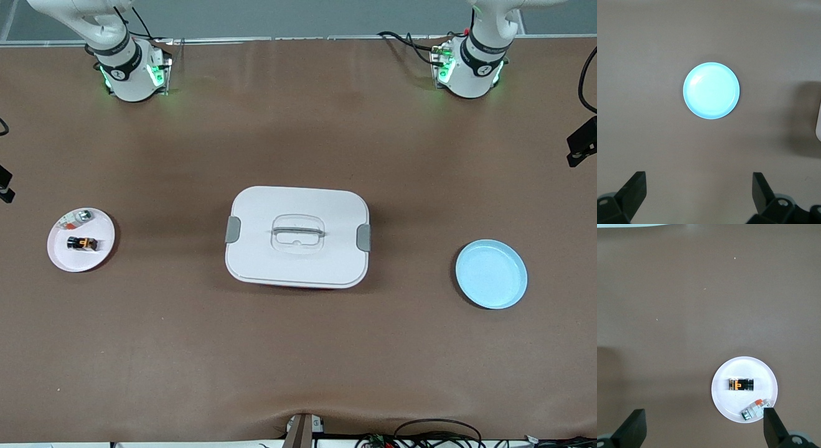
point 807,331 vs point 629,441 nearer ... point 629,441
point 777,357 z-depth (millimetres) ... 571
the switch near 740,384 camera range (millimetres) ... 536
